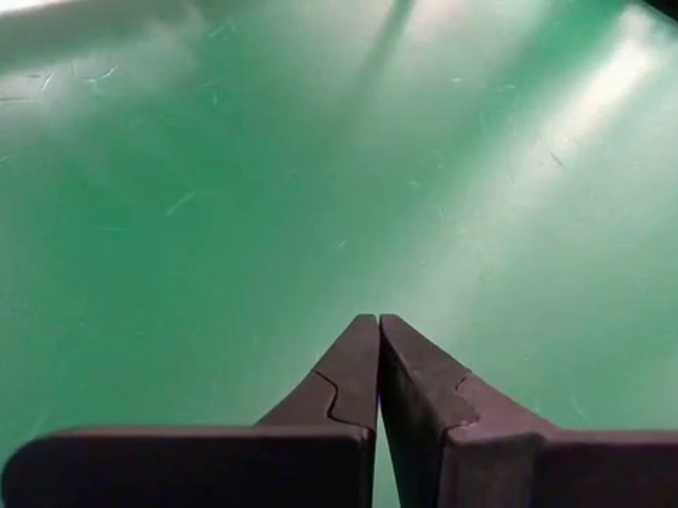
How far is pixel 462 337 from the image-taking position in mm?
182

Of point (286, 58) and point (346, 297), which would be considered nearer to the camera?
point (346, 297)

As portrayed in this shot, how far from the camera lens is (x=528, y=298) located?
0.668ft

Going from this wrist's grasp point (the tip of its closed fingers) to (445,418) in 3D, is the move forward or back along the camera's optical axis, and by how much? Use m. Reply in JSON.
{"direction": "back", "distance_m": 0.049}

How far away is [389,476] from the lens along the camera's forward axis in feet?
0.470

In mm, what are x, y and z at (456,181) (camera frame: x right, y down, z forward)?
(61, -38, 236)

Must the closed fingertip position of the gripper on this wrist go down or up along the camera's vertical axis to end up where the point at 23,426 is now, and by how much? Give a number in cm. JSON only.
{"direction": "down", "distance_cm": 2.8}

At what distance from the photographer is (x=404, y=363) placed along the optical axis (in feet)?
0.254

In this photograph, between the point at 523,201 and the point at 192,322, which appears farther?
the point at 523,201

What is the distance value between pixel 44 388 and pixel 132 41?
0.576 feet

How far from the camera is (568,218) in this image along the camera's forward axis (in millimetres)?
244

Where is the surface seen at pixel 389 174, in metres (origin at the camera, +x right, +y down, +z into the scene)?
(0.025, -0.039, 0.225)

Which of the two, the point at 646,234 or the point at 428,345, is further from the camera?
the point at 646,234

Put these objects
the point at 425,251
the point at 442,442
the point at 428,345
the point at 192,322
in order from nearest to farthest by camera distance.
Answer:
the point at 442,442, the point at 428,345, the point at 192,322, the point at 425,251

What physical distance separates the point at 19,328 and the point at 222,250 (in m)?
0.069

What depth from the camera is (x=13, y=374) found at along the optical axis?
0.131 m

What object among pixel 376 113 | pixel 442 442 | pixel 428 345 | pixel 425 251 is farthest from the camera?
pixel 376 113

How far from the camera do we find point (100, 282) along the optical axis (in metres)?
0.154

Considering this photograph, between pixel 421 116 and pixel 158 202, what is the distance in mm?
154

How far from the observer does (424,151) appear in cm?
24.3

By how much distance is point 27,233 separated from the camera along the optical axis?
15.7 cm

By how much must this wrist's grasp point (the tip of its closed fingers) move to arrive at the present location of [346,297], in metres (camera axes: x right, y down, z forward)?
(-0.007, -0.003, 0.068)

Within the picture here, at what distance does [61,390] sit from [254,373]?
0.057 m

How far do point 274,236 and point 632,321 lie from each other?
0.171 meters

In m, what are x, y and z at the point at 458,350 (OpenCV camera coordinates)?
(0.047, 0.038, 0.178)

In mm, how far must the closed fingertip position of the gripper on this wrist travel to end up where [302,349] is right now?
57

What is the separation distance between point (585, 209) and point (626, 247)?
0.095 feet
